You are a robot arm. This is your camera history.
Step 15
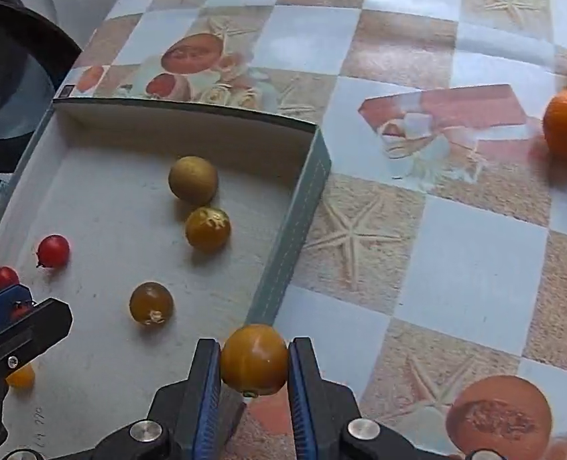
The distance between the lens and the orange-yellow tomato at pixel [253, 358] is 0.104 m.
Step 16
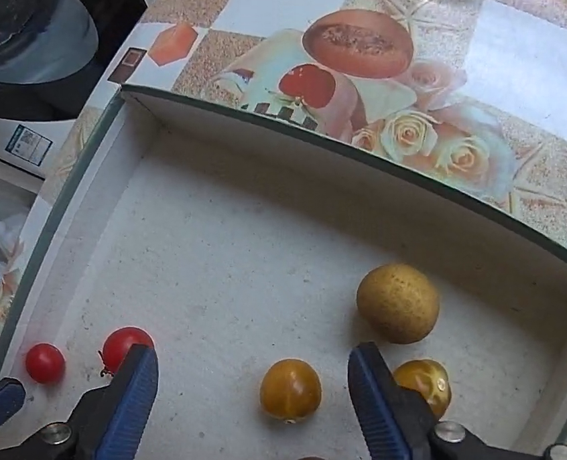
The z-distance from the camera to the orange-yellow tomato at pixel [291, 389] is 0.128 m.
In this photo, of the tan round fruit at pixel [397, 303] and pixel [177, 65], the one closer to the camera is the tan round fruit at pixel [397, 303].
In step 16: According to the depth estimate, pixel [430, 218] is 0.135 m from the camera.
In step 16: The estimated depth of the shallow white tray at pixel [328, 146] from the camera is 0.135 m.
